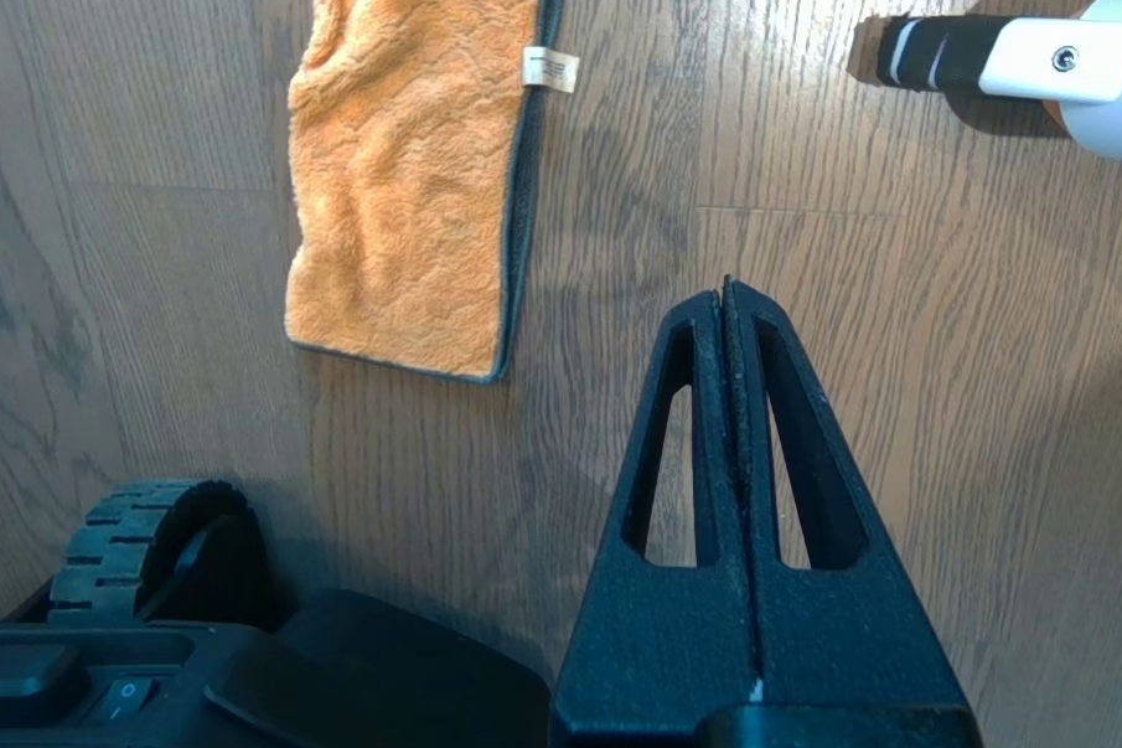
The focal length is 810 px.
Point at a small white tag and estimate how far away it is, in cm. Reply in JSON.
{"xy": [547, 65], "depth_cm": 43.7}
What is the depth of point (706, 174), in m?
0.465
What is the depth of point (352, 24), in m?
0.430
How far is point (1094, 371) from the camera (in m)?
0.509
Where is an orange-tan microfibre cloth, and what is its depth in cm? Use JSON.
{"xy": [414, 108], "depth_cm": 44.7}
